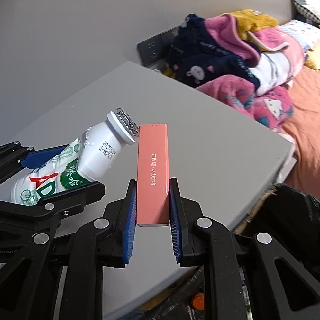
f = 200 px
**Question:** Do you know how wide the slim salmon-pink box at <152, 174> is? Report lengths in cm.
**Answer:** 1.9 cm

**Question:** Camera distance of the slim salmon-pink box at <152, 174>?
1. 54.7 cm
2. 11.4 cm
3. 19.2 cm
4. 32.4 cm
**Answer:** 2

